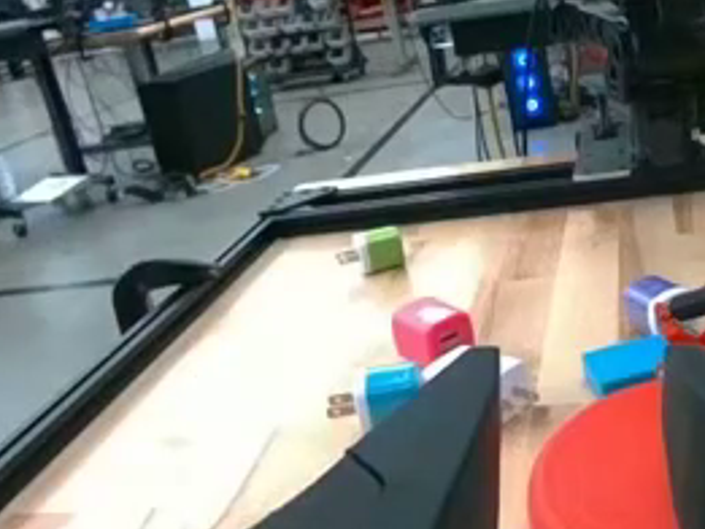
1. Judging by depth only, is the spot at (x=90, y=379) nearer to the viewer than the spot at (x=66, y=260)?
yes
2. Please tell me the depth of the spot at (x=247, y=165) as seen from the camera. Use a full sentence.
In this image, the depth of the spot at (x=247, y=165) is roughly 4.68 m.
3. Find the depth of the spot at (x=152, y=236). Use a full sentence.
Looking through the camera, the spot at (x=152, y=236) is about 3.93 m away.
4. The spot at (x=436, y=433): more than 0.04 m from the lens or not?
yes
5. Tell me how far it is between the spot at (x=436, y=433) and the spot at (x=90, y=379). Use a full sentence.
In the real scene, the spot at (x=436, y=433) and the spot at (x=90, y=379) are separated by 0.54 m, point to point.
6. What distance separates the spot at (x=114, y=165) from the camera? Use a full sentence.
Measured from the camera, the spot at (x=114, y=165) is 4.91 m away.
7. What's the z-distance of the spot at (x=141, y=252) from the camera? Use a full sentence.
The spot at (x=141, y=252) sits 3.76 m from the camera.
